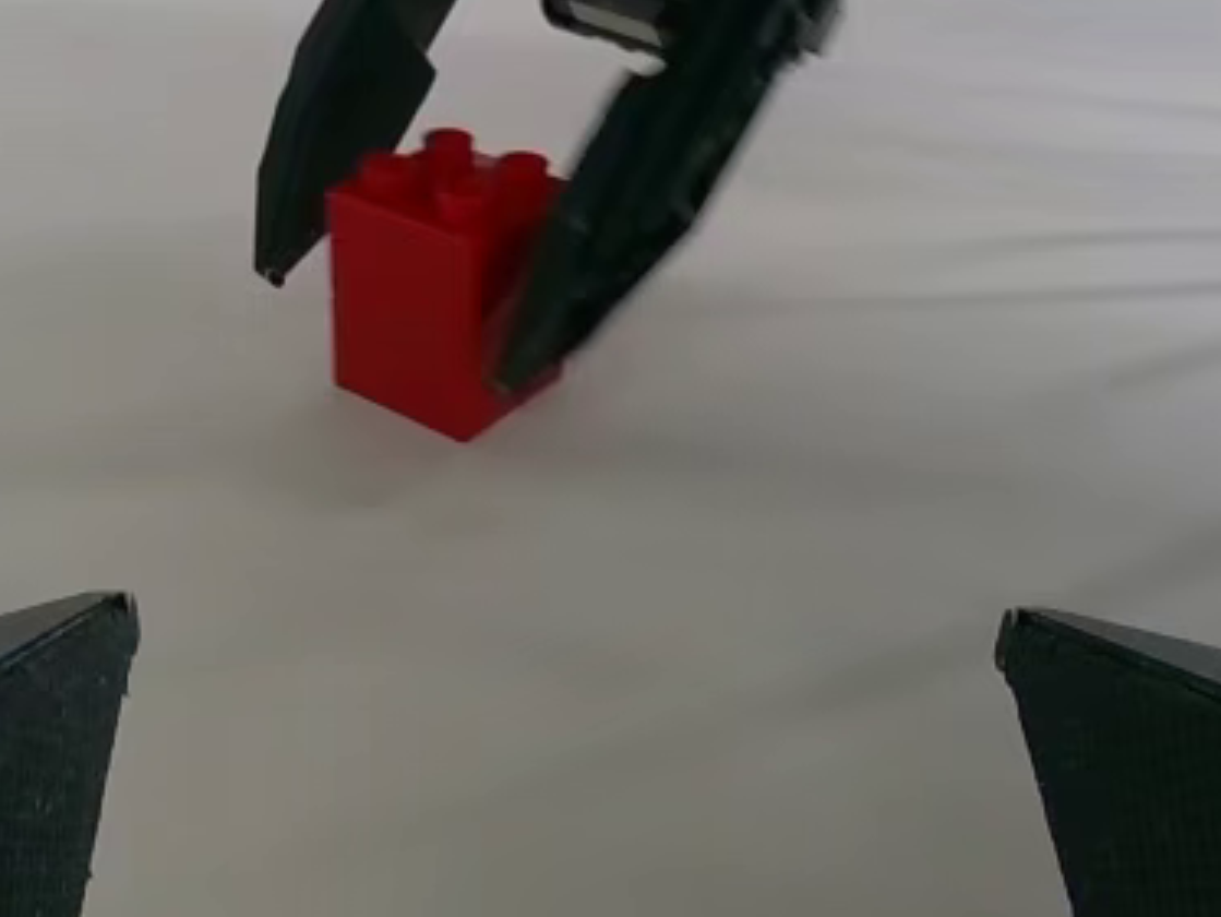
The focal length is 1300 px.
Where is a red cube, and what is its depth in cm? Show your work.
Pixel: (433, 230)
Edge pixels: (441, 430), (446, 132)
Span in pixels = sqrt((446 - 441)**2 + (430 - 132)**2) = 298 px
Physical span ~ 5.1 cm
Distance from the camera = focal length * physical span / span in pixels = 1300 * 5.1 / 298 = 22.2 cm
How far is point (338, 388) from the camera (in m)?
0.24
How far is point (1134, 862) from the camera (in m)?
0.08
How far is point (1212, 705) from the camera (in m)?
0.07
